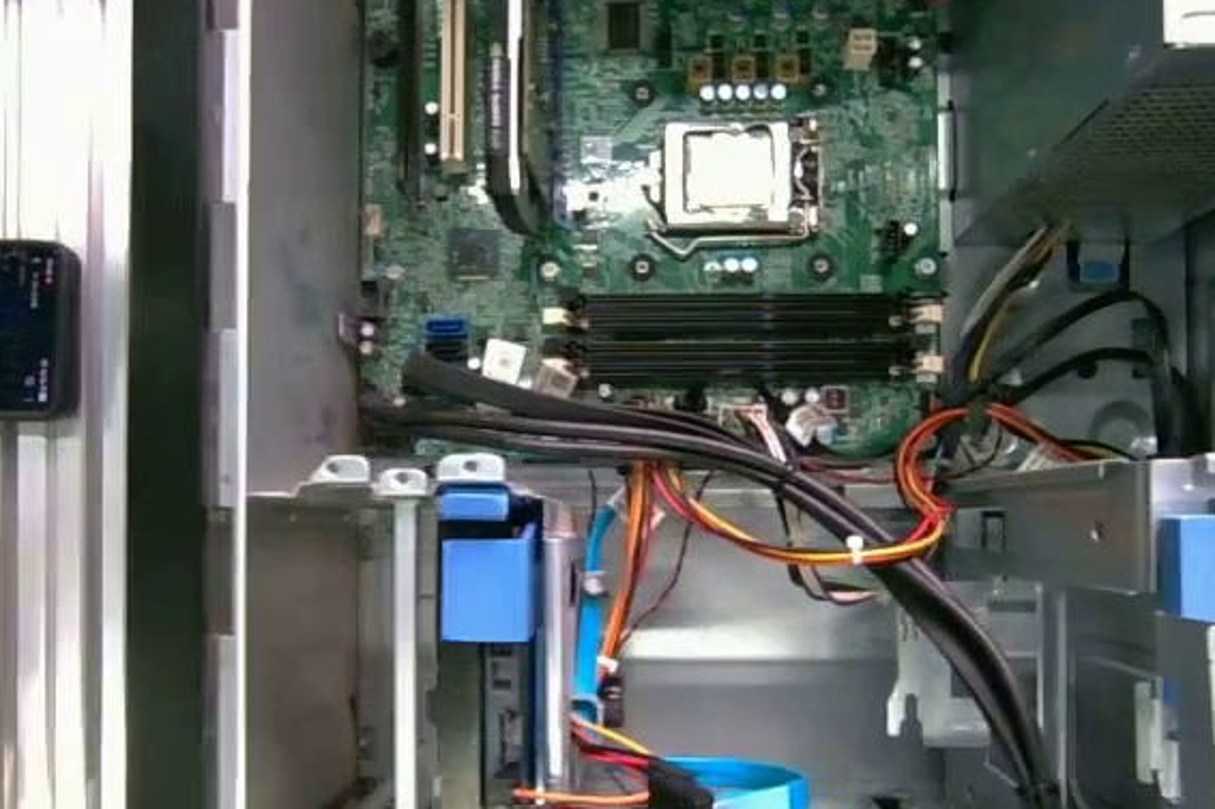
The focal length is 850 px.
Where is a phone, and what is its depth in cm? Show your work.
Position in the image: (1, 295)
Edge pixels: (3, 241), (3, 419)
Size in pixels = 419 - 241 = 178 px
Actual size ≈ 7.9 cm
Depth = focal length * actual size / size in pixels = 850 * 7.9 / 178 = 37.7 cm
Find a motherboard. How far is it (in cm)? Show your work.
Position in the image: (664, 198)
Edge pixels: (362, 217), (938, 222)
Size in pixels = sqrt((938 - 362)^2 + (222 - 217)^2) = 576 px
Actual size ≈ 24.4 cm
Depth = focal length * actual size / size in pixels = 850 * 24.4 / 576 = 36.0 cm
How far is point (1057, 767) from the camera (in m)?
0.250
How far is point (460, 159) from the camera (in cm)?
35.1
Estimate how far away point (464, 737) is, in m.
0.221
